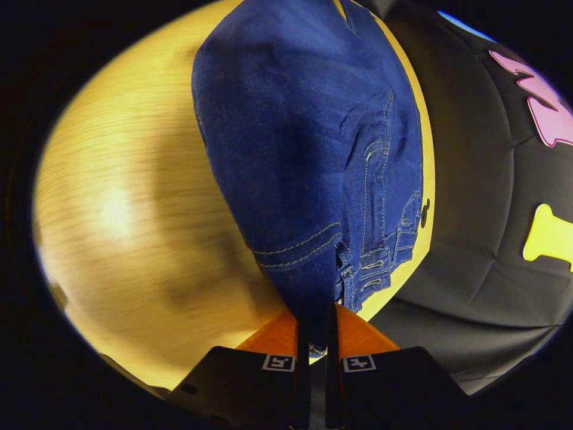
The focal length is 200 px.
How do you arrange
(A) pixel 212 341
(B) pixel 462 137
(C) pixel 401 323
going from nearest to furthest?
(A) pixel 212 341
(B) pixel 462 137
(C) pixel 401 323

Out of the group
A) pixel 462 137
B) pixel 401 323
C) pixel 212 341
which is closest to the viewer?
pixel 212 341

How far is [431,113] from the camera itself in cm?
36.8

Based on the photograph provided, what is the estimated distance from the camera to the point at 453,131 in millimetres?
325

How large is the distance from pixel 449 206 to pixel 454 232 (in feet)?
0.289

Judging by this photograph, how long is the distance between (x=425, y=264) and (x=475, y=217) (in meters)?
0.269

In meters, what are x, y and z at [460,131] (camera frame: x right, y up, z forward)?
(0.455, 0.271, 0.303)

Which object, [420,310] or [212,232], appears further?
[420,310]

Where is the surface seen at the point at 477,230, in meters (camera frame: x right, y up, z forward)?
(0.518, -0.044, 0.322)

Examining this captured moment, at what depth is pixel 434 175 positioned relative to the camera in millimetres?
427

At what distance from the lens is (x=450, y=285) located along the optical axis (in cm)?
42.2

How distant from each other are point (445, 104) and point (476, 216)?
377 mm

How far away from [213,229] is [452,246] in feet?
2.047

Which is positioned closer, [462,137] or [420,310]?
[462,137]

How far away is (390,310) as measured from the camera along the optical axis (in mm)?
560

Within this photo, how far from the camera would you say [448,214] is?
410 millimetres

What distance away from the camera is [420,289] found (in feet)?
1.743

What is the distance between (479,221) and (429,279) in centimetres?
31.2

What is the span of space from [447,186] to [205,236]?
0.595m

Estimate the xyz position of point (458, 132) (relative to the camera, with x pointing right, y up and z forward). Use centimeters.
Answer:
(45.3, 26.7, 31.1)

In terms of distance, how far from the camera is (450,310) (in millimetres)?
413

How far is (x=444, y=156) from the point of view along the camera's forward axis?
382mm
